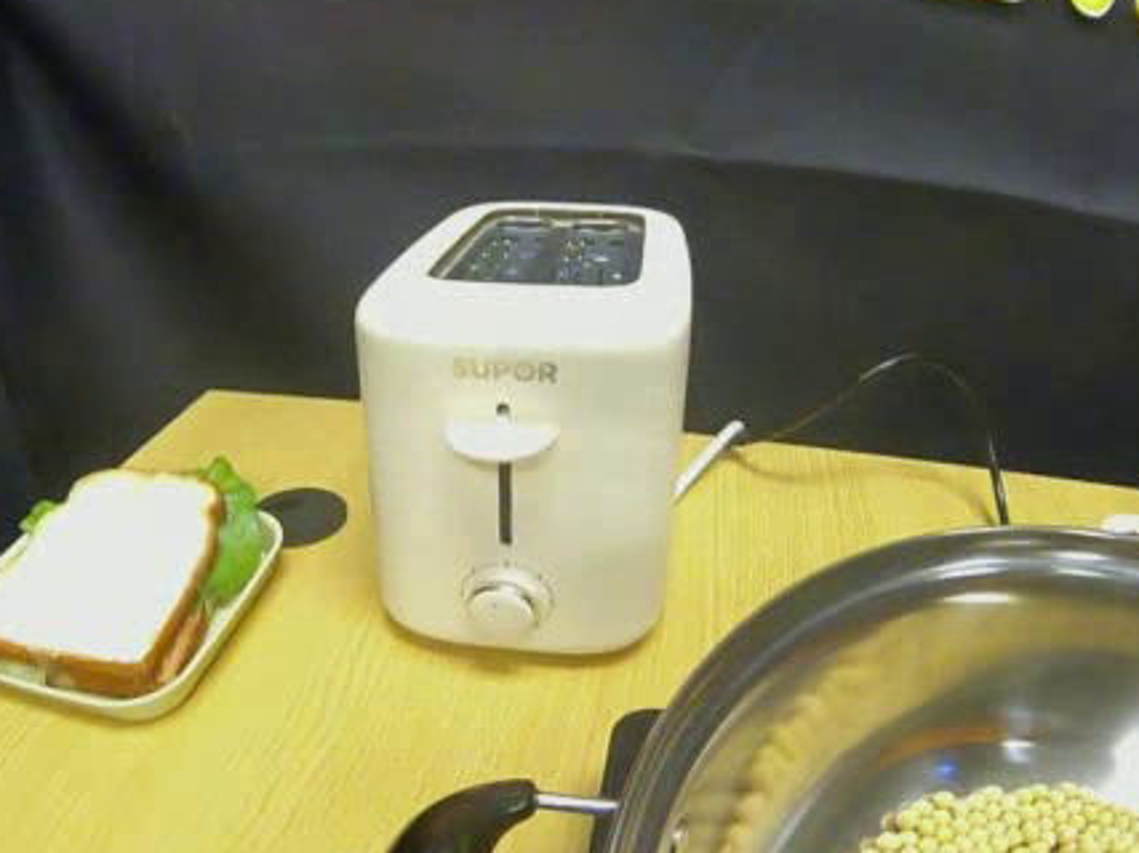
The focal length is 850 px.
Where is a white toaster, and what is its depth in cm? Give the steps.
Pixel: (532, 305)
Opposite edges: (366, 427), (681, 427)
Apparent span = 681 - 366 = 315 px
Physical span ≈ 11.0 cm
Depth = focal length · physical span / apparent span = 850 · 11.0 / 315 = 29.7 cm
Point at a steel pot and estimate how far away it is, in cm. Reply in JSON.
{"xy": [996, 657], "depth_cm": 22.4}
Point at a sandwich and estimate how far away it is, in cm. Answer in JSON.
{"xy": [142, 550], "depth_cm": 33.8}
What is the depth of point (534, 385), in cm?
27.3
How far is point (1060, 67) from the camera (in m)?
0.435
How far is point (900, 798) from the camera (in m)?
0.220
